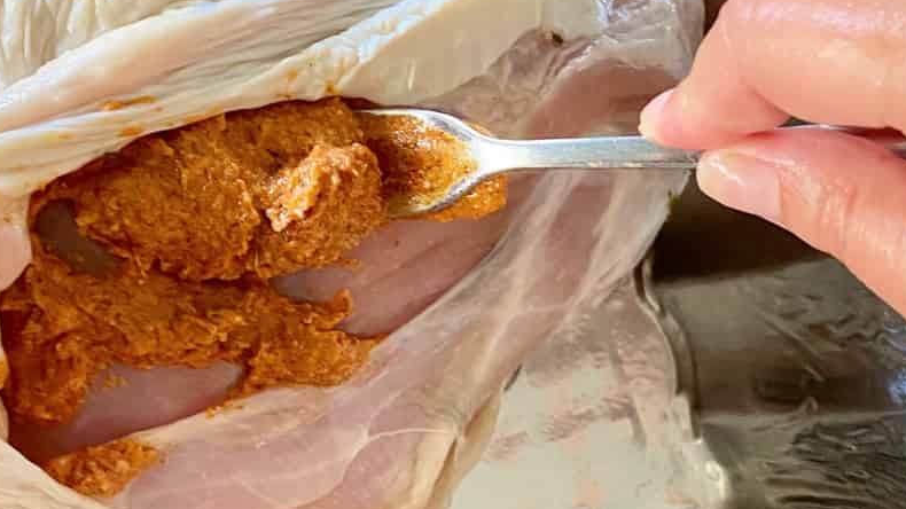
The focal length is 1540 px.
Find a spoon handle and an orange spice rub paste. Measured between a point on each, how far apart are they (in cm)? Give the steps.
Spoon handle: pixel (679, 158), depth: about 29.7 cm
Orange spice rub paste: pixel (208, 261), depth: about 30.7 cm
Gap in the image plane: about 9.5 cm
Depth gap = 30.7 - 29.7 = 1.0 cm
Distance = sqrt(gap in the image plane^2 + depth gap^2) = sqrt(9.5^2 + 1.0^2) = 9.6 cm
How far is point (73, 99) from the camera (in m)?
0.290
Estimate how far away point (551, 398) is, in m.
0.430
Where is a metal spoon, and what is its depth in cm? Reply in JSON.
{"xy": [575, 154], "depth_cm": 30.0}
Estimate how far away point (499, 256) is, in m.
0.349
